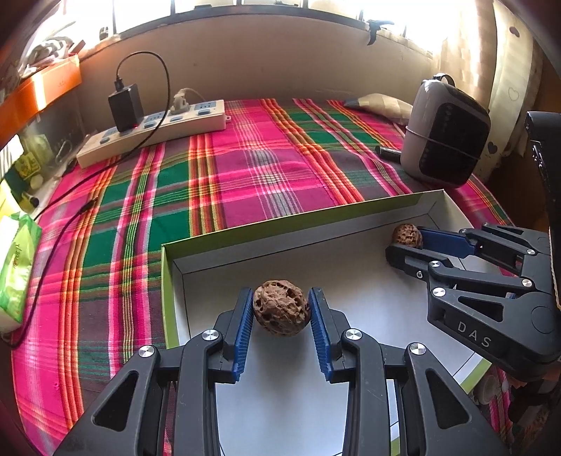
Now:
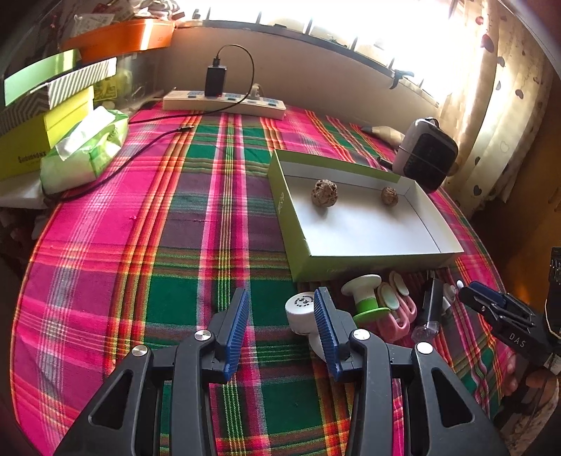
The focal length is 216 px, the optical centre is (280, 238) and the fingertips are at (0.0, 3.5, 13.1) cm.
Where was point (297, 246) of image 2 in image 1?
out of view
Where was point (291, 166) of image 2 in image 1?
[204, 257]
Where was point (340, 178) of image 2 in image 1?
[315, 235]
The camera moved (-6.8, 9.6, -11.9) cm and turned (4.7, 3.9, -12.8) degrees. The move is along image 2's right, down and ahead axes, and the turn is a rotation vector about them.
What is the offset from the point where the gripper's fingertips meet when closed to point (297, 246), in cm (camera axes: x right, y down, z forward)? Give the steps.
In image 1: out of view, so can't triangulate
Estimated depth ≈ 15.7 cm
Right of the camera = (x - centre x) × depth / focal length = (297 - 280) × 15.7 / 216 = 1.2 cm
Down from the camera = (y - centre y) × depth / focal length = (246 - 238) × 15.7 / 216 = 0.6 cm
Offset = (right, down, depth) - fingertips = (1.2, 0.6, 15.7) - (0.0, 3.5, 13.1) = (1.2, -2.9, 2.6) cm
Is that point where the fingertips would close? no
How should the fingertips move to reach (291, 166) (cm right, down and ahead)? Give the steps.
In image 1: (204, 257)
Lens distortion: small
Without the rotation = (204, 257) rotated by (-4.7, -3.9, 12.8) degrees = (182, 256)
Parallax in x = 182 - 291 = -109 px
Pixels from centre = 182 - 280 = -98 px
Depth = (focal length × move right - pixels from centre × move ahead) / parallax = (216 × (-6.8) - (-98) × (-11.9)) / (-109) = (-1468.8 - 1166.2) / (-109) = -2635 / (-109) = 24.2 cm
Right of the camera ≈ 1.4 cm
Down from the camera ≈ -8.5 cm
Offset = (right, down, depth) - fingertips = (1.4, -8.5, 24.2) - (0.0, 3.5, 13.1) = (1.4, -12.0, 11.1) cm
Is that point where the fingertips would close? no
